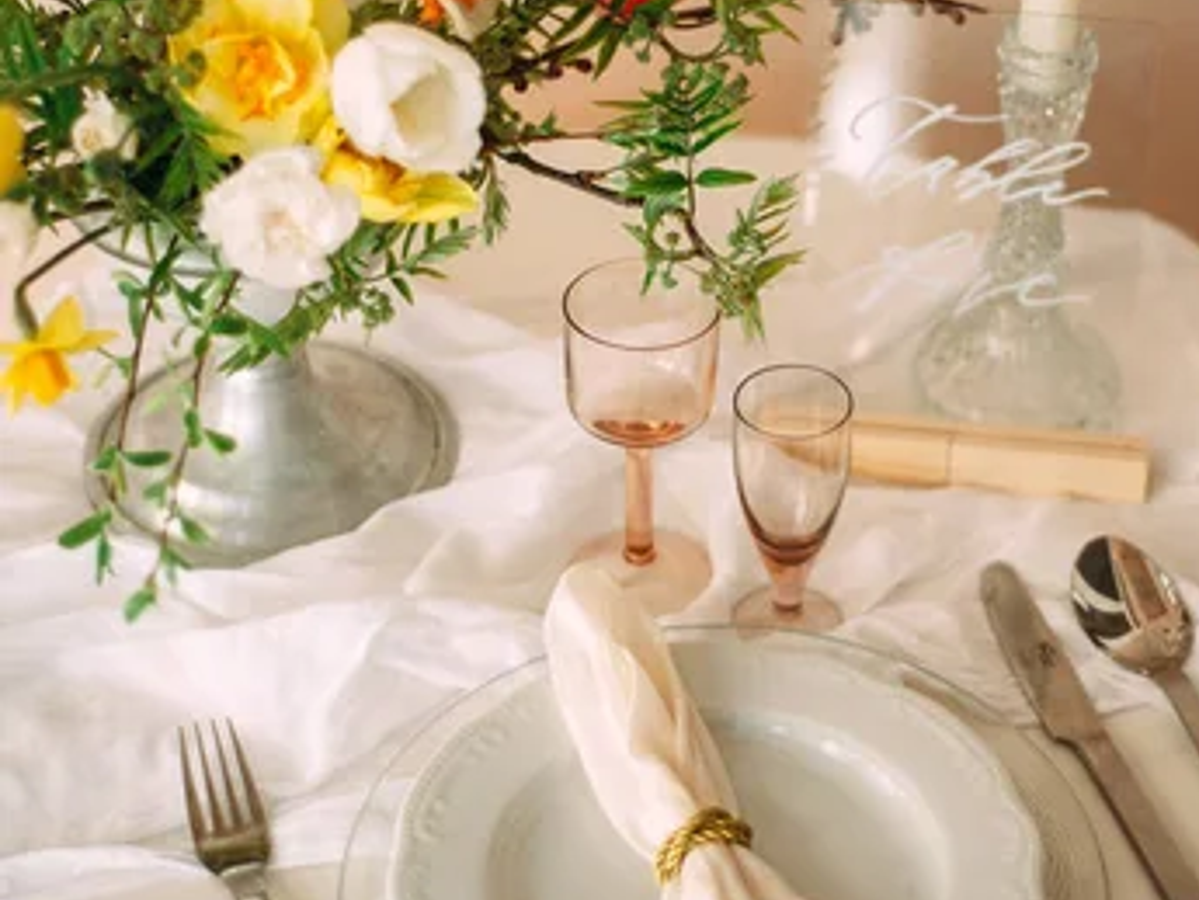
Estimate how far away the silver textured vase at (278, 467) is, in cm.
113.0
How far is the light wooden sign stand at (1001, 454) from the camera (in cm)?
118.7
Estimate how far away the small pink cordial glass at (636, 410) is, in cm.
109.3
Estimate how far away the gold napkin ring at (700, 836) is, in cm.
80.3
